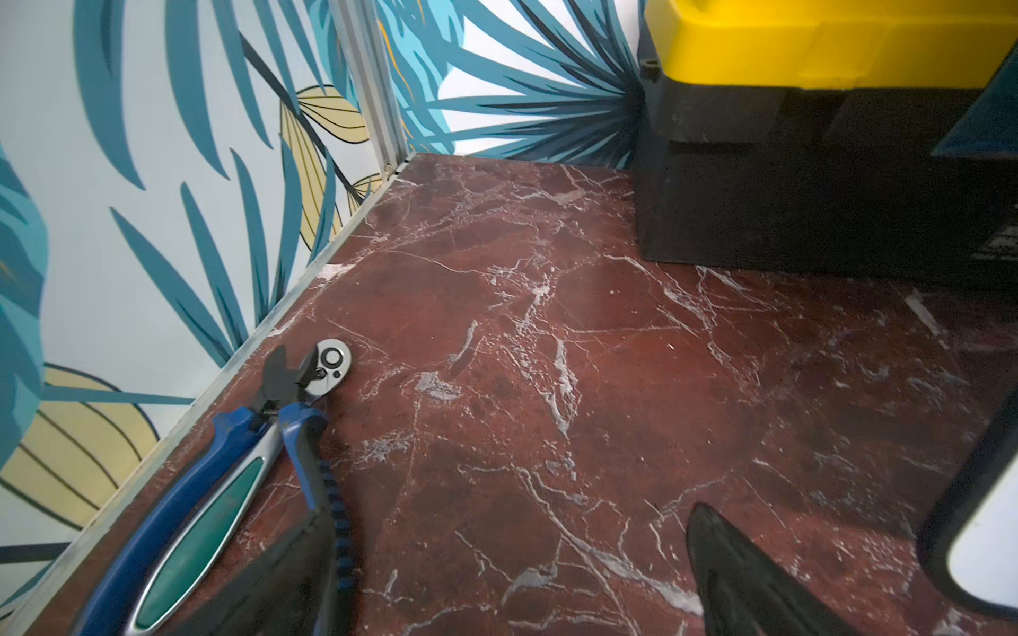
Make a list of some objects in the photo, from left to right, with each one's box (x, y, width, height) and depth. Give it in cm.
blue pliers: [73, 340, 282, 296]; 16.2 cm
black white plastic object: [306, 339, 46, 61]; 22.8 cm
black yellow toolbox: [633, 0, 385, 293]; 20.6 cm

